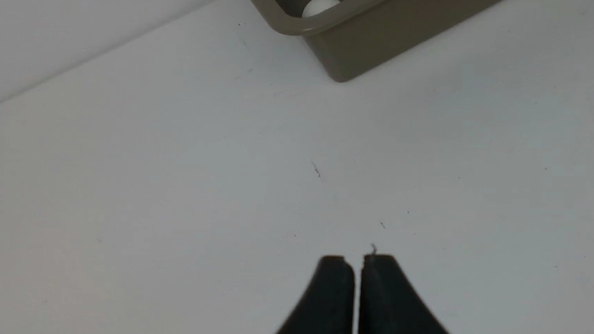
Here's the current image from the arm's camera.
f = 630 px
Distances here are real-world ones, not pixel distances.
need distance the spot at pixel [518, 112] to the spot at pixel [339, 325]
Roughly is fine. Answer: Estimated: 39 cm.
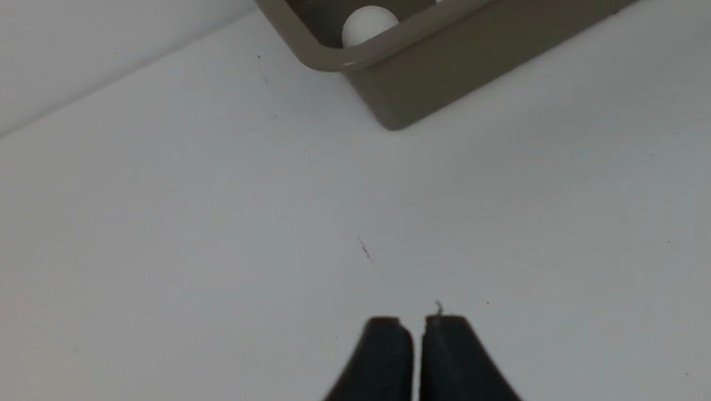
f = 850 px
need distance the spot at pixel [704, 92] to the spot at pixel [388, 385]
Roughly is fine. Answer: Estimated: 43 cm.
